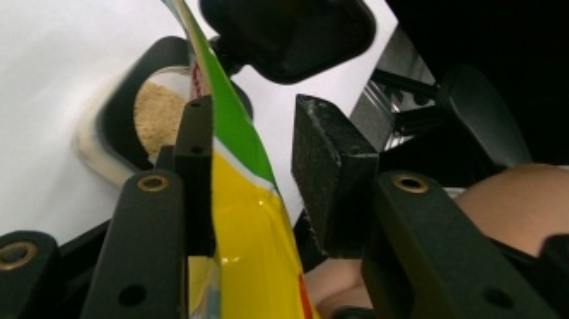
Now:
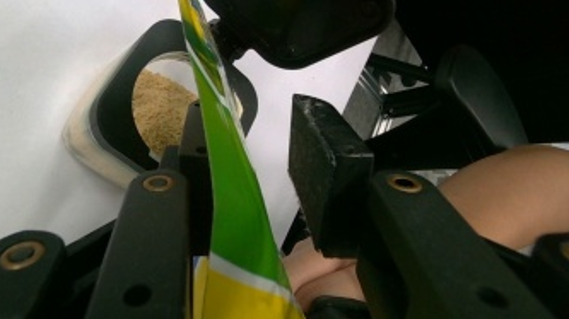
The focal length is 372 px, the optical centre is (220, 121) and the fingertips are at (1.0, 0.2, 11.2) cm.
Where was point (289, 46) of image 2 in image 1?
[283, 63]
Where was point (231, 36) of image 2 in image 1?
[229, 52]
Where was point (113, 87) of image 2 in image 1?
[119, 97]
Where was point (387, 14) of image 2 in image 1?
[368, 36]
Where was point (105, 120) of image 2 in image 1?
[110, 126]
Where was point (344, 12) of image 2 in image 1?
[330, 33]
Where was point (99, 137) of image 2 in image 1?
[105, 142]
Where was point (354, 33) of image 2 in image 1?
[341, 52]
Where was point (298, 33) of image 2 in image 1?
[291, 51]
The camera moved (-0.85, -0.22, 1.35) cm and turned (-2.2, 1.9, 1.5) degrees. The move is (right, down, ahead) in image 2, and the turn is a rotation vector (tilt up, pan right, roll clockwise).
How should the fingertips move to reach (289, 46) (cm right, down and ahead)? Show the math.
Same point in image 1: (283, 63)
Lens distortion: small
Corrected for the turn = (283, 63) rotated by (2.2, -1.9, -1.5) degrees = (269, 47)
Disparity in x = 269 - 289 = -20 px
Pixels from centre = 269 - 220 = 49 px
Depth = (focal length × move right - pixels from centre × move ahead) / disparity = (372 × (-0.85) - 49 × 1.35) / (-20) = (-316.2 - 66.15) / (-20) = -382.35 / (-20) = 19.1 cm
Right of the camera = (x - centre x) × depth / focal length = (289 - 220) × 19.1 / 372 = 3.5 cm
Down from the camera = (y - centre y) × depth / focal length = (46 - 121) × 19.1 / 372 = -3.9 cm
Offset = (right, down, depth) - fingertips = (3.5, -3.9, 19.1) - (1.0, 0.2, 11.2) = (2.5, -4.1, 7.9) cm
Is that point where the fingertips would close? no
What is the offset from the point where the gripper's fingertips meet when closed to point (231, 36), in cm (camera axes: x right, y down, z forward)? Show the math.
Same point in image 1: (229, 52)
Lens distortion: small
Corrected for the turn = (229, 52) rotated by (2.2, -1.9, -1.5) degrees = (215, 37)
Disparity in x = 215 - 231 = -16 px
Pixels from centre = 215 - 220 = -5 px
Depth = (focal length × move right - pixels from centre × move ahead) / disparity = (372 × (-0.85) - (-5) × 1.35) / (-16) = (-316.2 - (-6.75)) / (-16) = -309.45 / (-16) = 19.3 cm
Right of the camera = (x - centre x) × depth / focal length = (231 - 220) × 19.3 / 372 = 0.6 cm
Down from the camera = (y - centre y) × depth / focal length = (36 - 121) × 19.3 / 372 = -4.4 cm
Offset = (right, down, depth) - fingertips = (0.6, -4.4, 19.3) - (1.0, 0.2, 11.2) = (-0.4, -4.6, 8.1) cm
Is that point where the fingertips would close? no
